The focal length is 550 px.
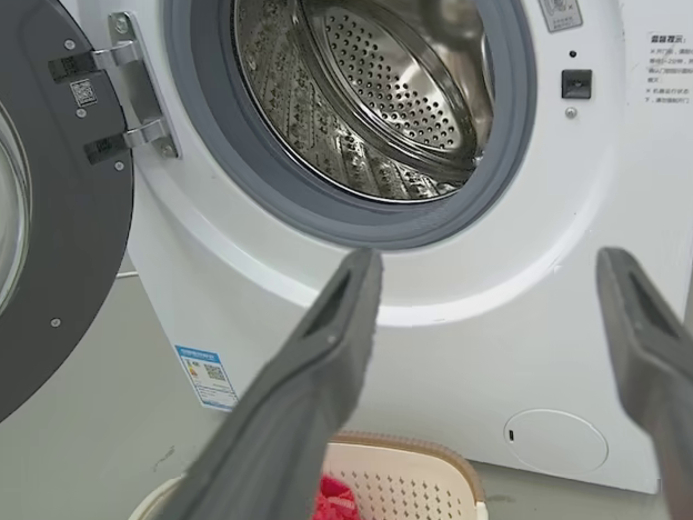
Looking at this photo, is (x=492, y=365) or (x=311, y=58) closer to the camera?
(x=492, y=365)

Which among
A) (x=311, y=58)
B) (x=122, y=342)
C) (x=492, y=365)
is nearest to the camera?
(x=492, y=365)

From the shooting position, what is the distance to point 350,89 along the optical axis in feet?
2.74

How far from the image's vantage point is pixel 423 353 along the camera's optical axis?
578 mm

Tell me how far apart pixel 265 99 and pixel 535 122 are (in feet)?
1.04

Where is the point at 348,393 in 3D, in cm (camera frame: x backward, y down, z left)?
(-9.3, 2.1, 0.0)

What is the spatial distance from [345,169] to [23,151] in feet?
1.10

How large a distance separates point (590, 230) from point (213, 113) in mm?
367

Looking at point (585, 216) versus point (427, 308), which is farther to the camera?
point (427, 308)

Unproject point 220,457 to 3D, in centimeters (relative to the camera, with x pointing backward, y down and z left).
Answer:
(-7.5, 2.5, 1.5)

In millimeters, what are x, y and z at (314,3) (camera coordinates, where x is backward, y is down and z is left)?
(-819, -375, 47)

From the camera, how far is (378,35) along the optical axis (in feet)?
2.64

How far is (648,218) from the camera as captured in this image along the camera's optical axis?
386 millimetres

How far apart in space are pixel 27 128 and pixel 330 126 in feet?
1.15

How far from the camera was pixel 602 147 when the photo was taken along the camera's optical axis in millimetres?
387

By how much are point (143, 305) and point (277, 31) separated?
0.63 metres

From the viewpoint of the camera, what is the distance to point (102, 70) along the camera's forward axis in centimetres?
53.5

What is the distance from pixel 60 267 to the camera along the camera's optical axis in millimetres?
545

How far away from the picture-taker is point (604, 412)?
515 millimetres

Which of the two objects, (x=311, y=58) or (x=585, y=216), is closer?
(x=585, y=216)

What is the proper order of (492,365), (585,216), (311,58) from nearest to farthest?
(585,216) → (492,365) → (311,58)

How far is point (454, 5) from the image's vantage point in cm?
74.3

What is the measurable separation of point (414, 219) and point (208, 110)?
0.22 metres
